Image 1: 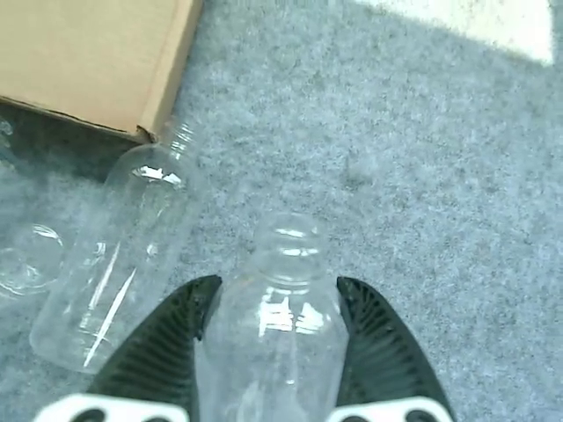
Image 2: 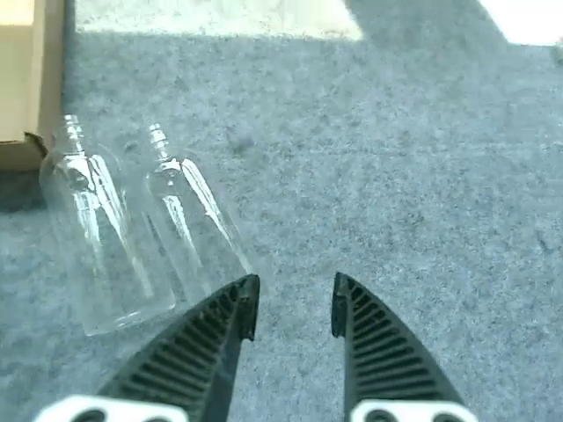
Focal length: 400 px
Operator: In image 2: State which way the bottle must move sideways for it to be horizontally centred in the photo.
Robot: right
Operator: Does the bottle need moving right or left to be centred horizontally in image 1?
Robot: right
